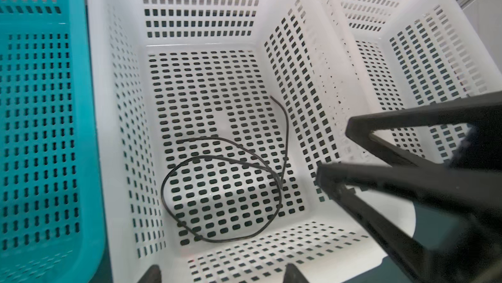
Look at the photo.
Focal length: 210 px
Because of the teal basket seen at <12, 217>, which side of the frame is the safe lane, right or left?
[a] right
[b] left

a

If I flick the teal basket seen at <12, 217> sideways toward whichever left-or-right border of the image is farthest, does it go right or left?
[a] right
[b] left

a

